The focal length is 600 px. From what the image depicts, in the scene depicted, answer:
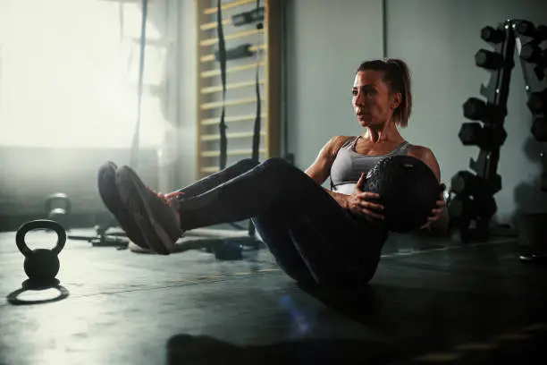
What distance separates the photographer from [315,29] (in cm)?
517

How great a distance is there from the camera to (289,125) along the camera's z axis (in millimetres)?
5348

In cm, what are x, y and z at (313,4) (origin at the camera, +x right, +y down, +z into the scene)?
(34, -154, 520)

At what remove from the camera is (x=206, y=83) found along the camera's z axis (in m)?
5.92

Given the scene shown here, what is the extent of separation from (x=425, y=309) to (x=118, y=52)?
4734 millimetres

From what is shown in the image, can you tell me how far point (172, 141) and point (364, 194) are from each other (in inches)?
190

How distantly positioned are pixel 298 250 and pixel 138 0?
463 cm

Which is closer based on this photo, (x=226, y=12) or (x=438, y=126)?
(x=438, y=126)

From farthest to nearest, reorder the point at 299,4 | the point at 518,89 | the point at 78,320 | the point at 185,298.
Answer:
the point at 299,4, the point at 518,89, the point at 185,298, the point at 78,320

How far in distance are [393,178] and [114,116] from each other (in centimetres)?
450

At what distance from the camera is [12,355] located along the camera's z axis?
121 cm

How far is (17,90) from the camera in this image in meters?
5.06

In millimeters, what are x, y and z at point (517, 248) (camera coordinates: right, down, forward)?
(1345, 361, 3311)

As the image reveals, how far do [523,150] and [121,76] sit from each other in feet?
12.0

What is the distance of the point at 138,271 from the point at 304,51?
3.20m

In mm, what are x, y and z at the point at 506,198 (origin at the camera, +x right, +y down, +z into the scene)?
(1579, 106, 4082)

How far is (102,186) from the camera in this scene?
1375mm

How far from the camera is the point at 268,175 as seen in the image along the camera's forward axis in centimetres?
150

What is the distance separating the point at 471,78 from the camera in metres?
4.23

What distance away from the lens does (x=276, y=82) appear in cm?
526

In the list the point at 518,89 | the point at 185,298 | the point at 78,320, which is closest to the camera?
the point at 78,320

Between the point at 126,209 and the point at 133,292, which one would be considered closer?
the point at 126,209
